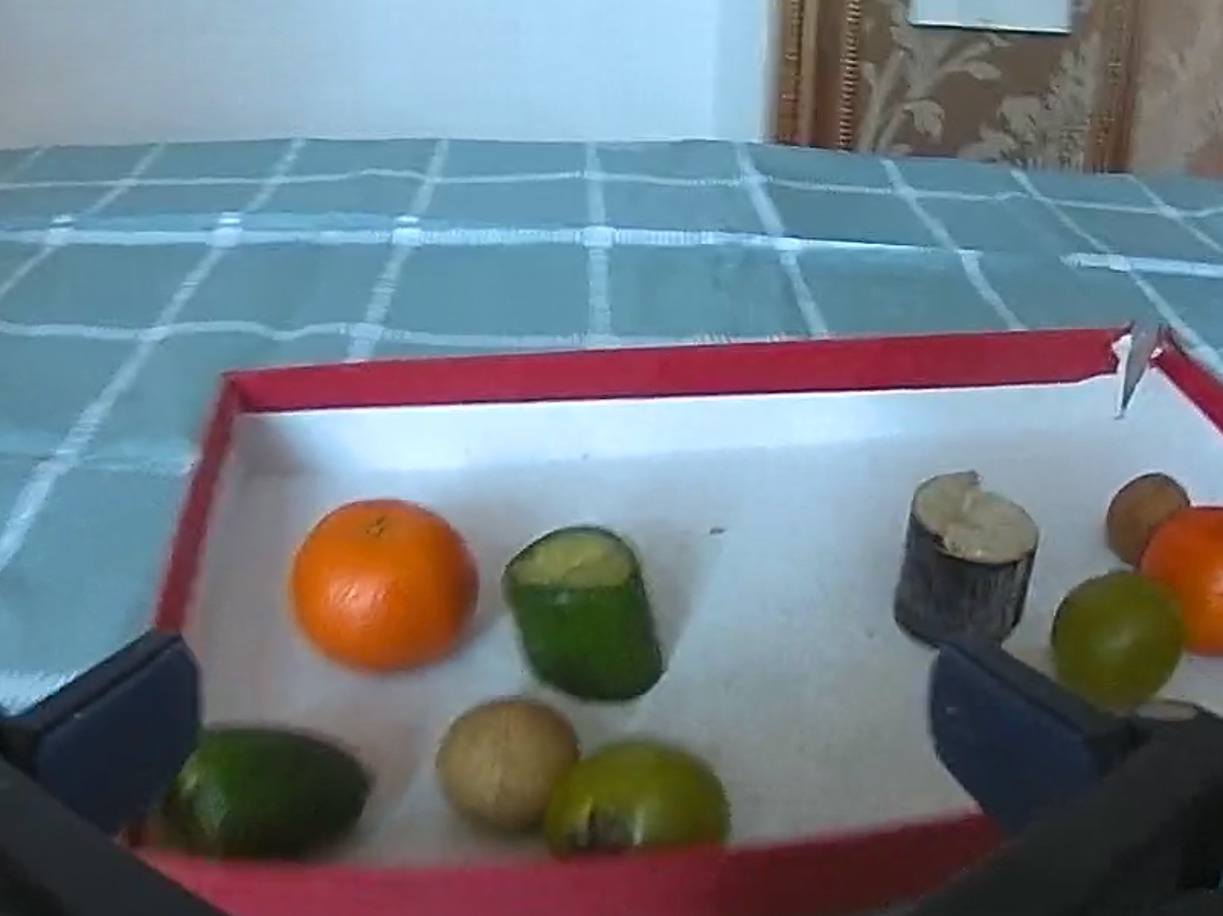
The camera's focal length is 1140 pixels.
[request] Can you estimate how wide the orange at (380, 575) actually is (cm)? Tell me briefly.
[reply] Something like 4.3 cm.
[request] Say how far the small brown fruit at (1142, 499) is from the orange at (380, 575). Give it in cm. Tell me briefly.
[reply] Just about 21.4 cm.
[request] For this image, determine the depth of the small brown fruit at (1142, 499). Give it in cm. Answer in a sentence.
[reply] It's 29.7 cm away.
